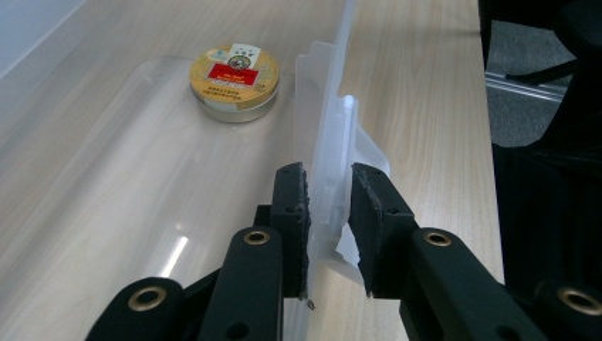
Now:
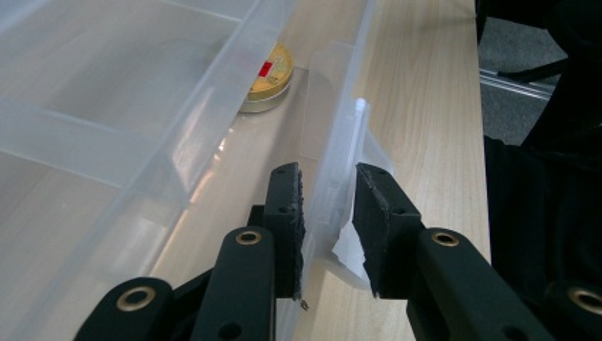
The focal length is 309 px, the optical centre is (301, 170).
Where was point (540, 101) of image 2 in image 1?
[551, 103]
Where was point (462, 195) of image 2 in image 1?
[472, 208]
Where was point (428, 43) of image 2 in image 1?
[430, 51]
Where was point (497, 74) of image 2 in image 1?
[505, 77]
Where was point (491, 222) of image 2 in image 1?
[505, 233]
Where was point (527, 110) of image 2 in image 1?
[538, 112]
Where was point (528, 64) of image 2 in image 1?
[537, 66]
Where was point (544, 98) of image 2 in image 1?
[555, 100]
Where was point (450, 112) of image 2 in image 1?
[456, 122]
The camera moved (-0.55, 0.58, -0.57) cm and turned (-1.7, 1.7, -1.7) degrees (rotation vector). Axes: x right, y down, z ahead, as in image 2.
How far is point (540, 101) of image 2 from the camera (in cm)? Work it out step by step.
Same point in image 1: (551, 103)
Lens distortion: small
Corrected for the turn = (551, 103) rotated by (1.7, -1.7, 1.7) degrees = (540, 102)
Parallax in y = 102 - 101 = 1 px, too small to triangulate
Estimated depth ~ 125.0 cm
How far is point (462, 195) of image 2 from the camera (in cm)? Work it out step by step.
Same point in image 1: (472, 208)
Lens distortion: small
Corrected for the turn = (472, 208) rotated by (1.7, -1.7, 1.7) degrees = (459, 203)
Parallax in y = 203 - 195 = 8 px, too small to triangulate
Estimated depth ~ 23.1 cm
